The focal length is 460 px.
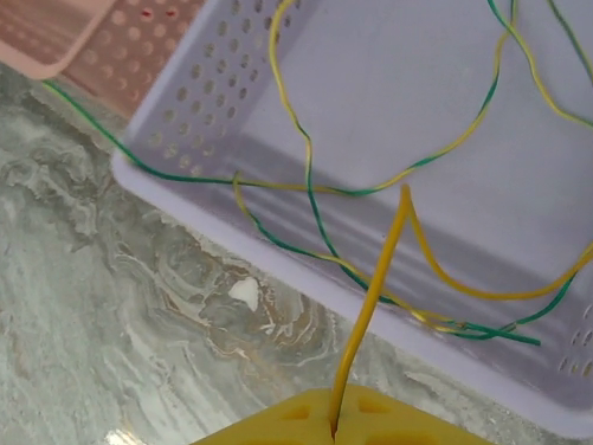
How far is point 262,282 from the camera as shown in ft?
0.964

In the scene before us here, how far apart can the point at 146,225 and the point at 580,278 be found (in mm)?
274

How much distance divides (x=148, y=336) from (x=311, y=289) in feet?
0.504

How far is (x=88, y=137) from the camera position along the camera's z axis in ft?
1.175

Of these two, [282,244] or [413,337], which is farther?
[282,244]

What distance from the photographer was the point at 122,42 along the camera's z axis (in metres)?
0.295

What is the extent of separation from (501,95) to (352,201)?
0.375 feet

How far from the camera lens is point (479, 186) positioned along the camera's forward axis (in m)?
0.271

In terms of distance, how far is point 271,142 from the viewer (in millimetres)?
314

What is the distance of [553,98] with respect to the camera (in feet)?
0.892

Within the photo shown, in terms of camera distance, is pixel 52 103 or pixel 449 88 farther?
pixel 52 103

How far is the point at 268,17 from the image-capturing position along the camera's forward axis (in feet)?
1.004

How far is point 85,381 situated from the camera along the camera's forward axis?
308mm

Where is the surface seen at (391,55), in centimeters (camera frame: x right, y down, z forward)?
(6.4, -11.2, 30.8)

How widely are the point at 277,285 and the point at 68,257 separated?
0.514ft

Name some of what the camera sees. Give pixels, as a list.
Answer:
- yellow wire (374, 292)

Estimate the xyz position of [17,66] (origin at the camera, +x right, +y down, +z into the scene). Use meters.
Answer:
(-0.161, -0.090, 0.279)

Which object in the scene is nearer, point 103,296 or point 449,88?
point 449,88
